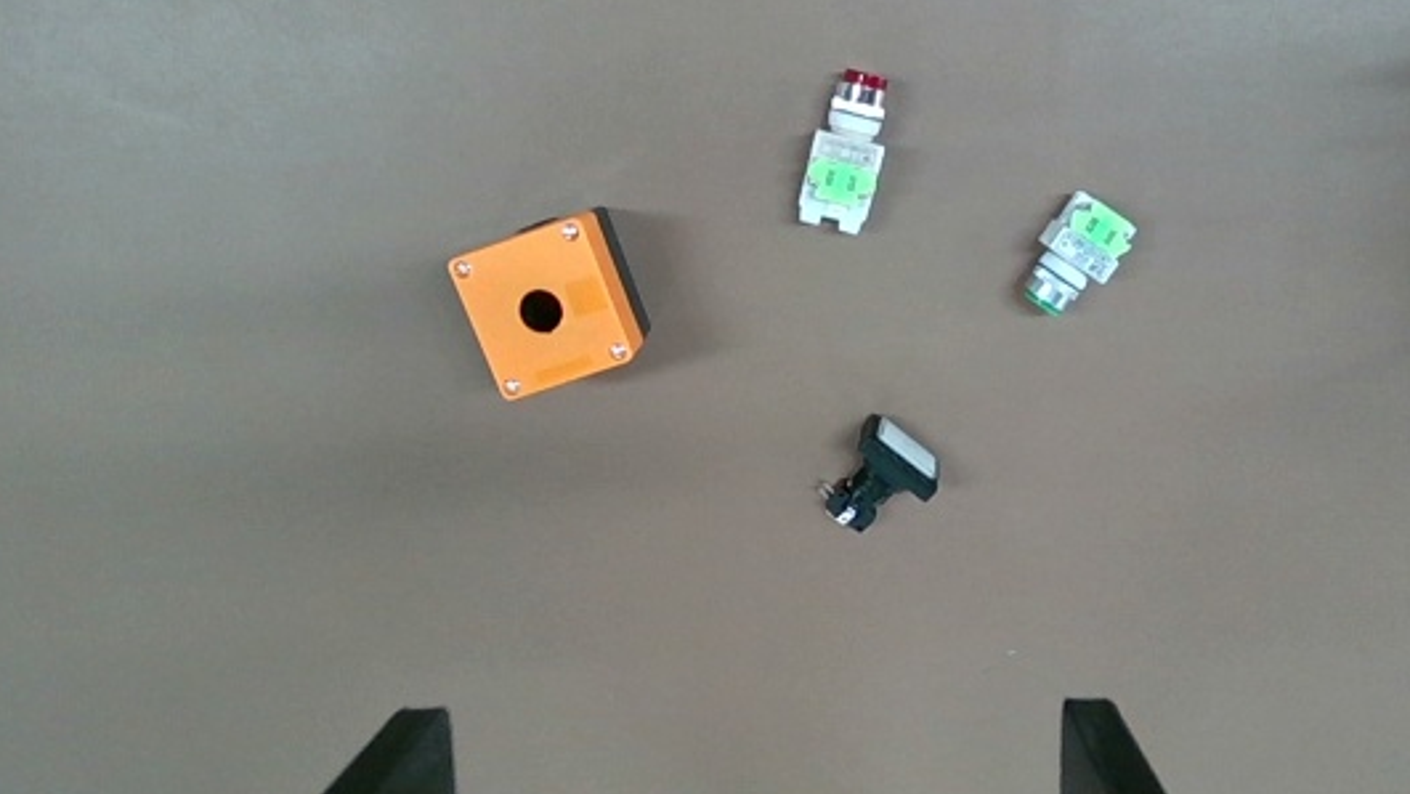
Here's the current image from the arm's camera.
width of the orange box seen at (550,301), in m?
0.083 meters
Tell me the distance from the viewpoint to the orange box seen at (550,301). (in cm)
52.7 centimeters
